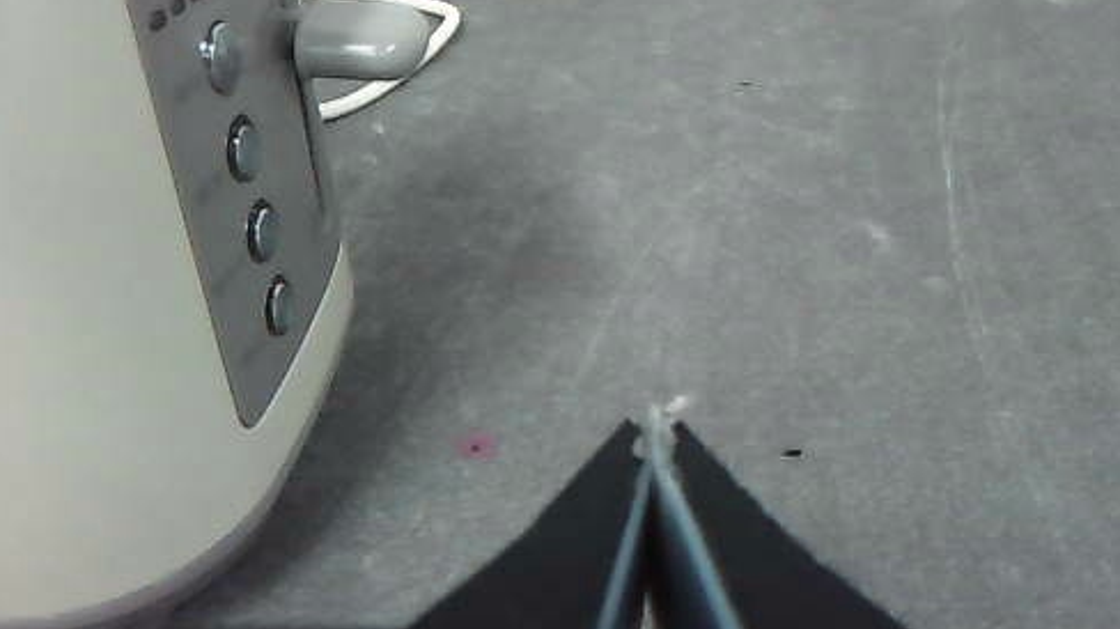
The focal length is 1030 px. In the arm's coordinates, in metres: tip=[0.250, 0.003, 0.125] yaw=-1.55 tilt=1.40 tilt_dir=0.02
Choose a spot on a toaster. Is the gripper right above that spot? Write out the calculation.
Toaster: at (56, 154)
Where the gripper would land: below the picture
Offset right in the picture ≈ -0.102 m
Offset up in the picture ≈ 0.052 m
Picture right, in the arm's axes = (cos(yaw), sin(yaw)) = (cos(-1.55), sin(-1.55)) = (0.021, -1.000)
Picture up, in the arm's axes = (-sin(yaw), cos(yaw)) = (1.000, 0.021)
Move = offset right × picture right + offset up × picture up = -0.102 × (0.021, -1.000) + 0.052 × (1.000, 0.021) = (0.050, 0.103) m
Goal = tip + move = (0.250, 0.003) + (0.050, 0.103) = (0.300, 0.106) m
Distance to move = √(0.050² + 0.103²) = 0.114 m
Lined up (within 0.02 m)? 0.114 ≥ 0.02, so no
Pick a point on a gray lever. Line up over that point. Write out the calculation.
Gray lever: at (356, 37)
Where the gripper would land: below the picture
Offset right in the picture ≈ -0.075 m
Offset up in the picture ≈ 0.137 m
Picture right, in the arm's axes = (cos(yaw), sin(yaw)) = (cos(-1.55), sin(-1.55)) = (0.021, -1.000)
Picture up, in the arm's axes = (-sin(yaw), cos(yaw)) = (1.000, 0.021)
Move = offset right × picture right + offset up × picture up = -0.075 × (0.021, -1.000) + 0.137 × (1.000, 0.021) = (0.135, 0.078) m
Goal = tip + move = (0.250, 0.003) + (0.135, 0.078) = (0.385, 0.081) m
Distance to move = √(0.135² + 0.078²) = 0.156 m
Lined up before moving (within 0.02 m)? 0.156 ≥ 0.02, so no
